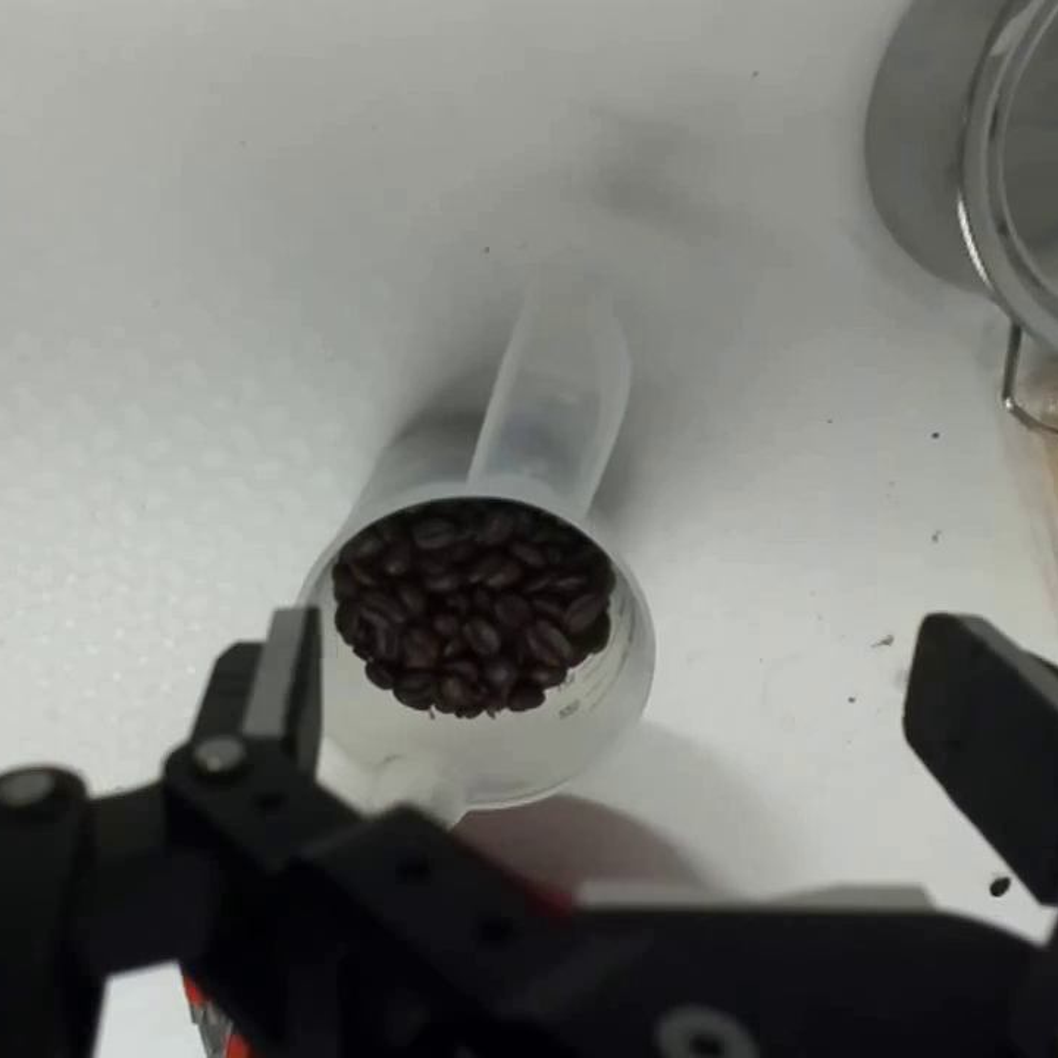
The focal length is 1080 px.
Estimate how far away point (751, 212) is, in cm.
28.6
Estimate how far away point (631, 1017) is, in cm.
7.3
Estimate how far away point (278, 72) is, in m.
0.282
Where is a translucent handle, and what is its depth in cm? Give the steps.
Pixel: (560, 391)
Edges: (498, 373), (623, 410)
Apparent span = √((623 − 498)² + (410 − 373)²) = 130 px
True span ≈ 3.8 cm
Distance from the camera = focal length × true span / apparent span = 1080 × 3.8 / 130 = 31.6 cm
